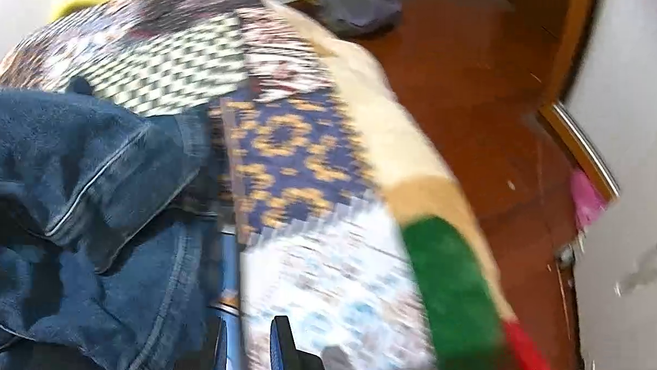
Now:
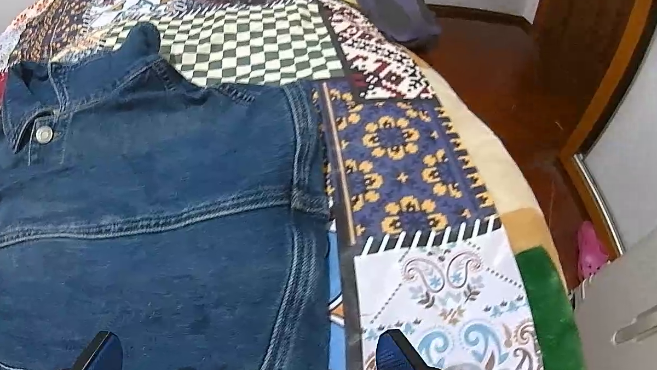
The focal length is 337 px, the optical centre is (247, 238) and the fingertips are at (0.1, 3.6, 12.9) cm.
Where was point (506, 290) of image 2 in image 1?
[388, 265]
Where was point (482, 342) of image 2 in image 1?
[361, 320]
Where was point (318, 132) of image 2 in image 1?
[213, 146]
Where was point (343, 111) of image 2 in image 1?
[240, 120]
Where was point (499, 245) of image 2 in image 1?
[383, 221]
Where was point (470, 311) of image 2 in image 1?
[350, 290]
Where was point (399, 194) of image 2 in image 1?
[285, 188]
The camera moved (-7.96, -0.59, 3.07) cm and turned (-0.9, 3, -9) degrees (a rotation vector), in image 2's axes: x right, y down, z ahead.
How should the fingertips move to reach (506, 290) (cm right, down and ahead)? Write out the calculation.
In image 1: (388, 265)
Lens distortion: too large to triangulate
Estimated depth ~ 14.6 cm
Right of the camera ~ 14.5 cm
Down from the camera ~ 3.0 cm
Offset = (right, down, depth) - fingertips = (14.5, 3.0, 14.6) - (0.1, 3.6, 12.9) = (14.4, -0.6, 1.7) cm
Between the fingers? no
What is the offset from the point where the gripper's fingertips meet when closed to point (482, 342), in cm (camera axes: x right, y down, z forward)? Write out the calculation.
In image 1: (361, 320)
Lens distortion: too large to triangulate
Estimated depth ~ 14.2 cm
Right of the camera ~ 12.6 cm
Down from the camera ~ 5.6 cm
Offset = (right, down, depth) - fingertips = (12.6, 5.6, 14.2) - (0.1, 3.6, 12.9) = (12.5, 2.0, 1.3) cm
Between the fingers? no
